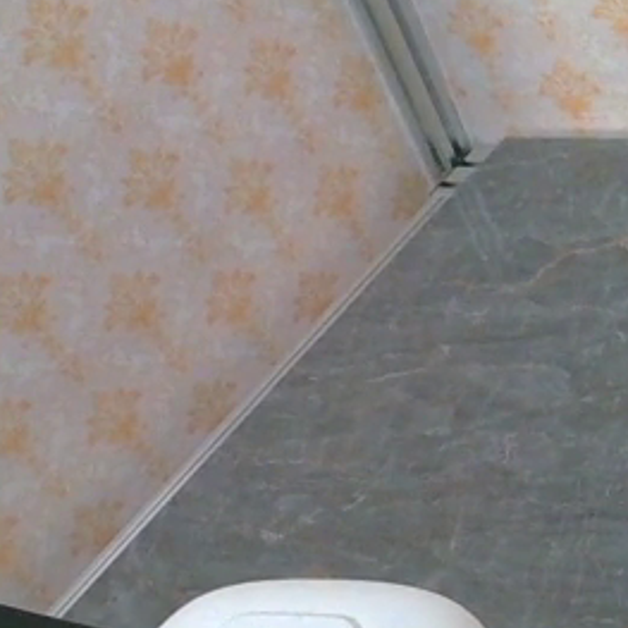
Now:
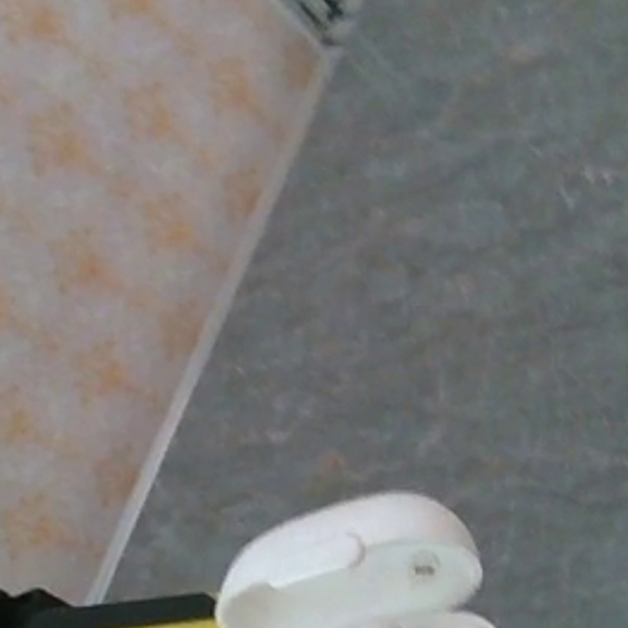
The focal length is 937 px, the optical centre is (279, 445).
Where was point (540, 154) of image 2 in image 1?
[624, 338]
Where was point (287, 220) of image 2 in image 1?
[351, 331]
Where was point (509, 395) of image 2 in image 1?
[524, 564]
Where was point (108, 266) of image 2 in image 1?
[161, 318]
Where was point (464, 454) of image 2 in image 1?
hidden
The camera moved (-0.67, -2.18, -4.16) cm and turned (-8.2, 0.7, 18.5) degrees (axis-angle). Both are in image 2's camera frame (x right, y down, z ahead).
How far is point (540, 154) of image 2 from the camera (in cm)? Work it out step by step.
Match in image 1: (624, 338)
Lens distortion: small
With the camera's turn undone = (624, 338) rotated by (8.2, -0.7, -18.5) degrees = (548, 95)
Shift in y = 95 - 154 = -59 px
Pixels from centre = 95 - 445 = -350 px
Depth = (focal length * move down - pixels from centre * move ahead) / shift = (937 * (-2.18) - (-350) * (-4.16)) / (-59) = (-2042.66 - 1456) / (-59) = -3498.66 / (-59) = 59.3 cm
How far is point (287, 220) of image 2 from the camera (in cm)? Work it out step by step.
Match in image 1: (351, 331)
Lens distortion: small
With the camera's turn undone = (351, 331) rotated by (8.2, -0.7, -18.5) degrees = (279, 178)
Shift in y = 178 - 220 = -42 px
Pixels from centre = 178 - 445 = -267 px
Depth = (focal length * move down - pixels from centre * move ahead) / shift = (937 * (-2.18) - (-267) * (-4.16)) / (-42) = (-2042.66 - 1110.72) / (-42) = -3153.38 / (-42) = 75.1 cm
